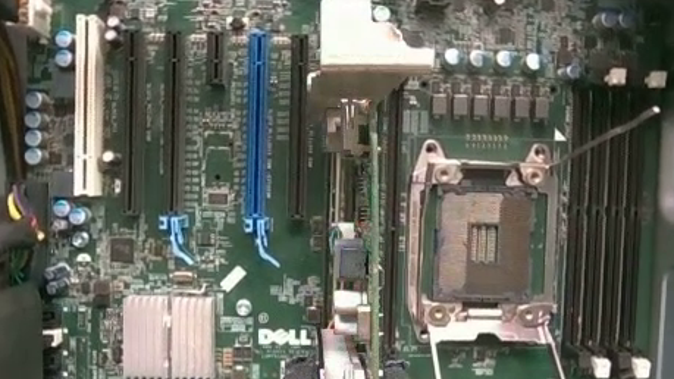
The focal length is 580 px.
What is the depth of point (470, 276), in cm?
29.3
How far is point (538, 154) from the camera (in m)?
0.294
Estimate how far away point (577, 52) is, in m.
0.293
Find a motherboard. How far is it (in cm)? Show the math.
Location: (260, 199)
Edges: (50, 212), (652, 199)
Size in the image = √((652 - 50)² + (212 - 199)²) = 602 px
True size ≈ 30.4 cm
Depth = focal length × true size / size in the image = 580 × 30.4 / 602 = 29.3 cm
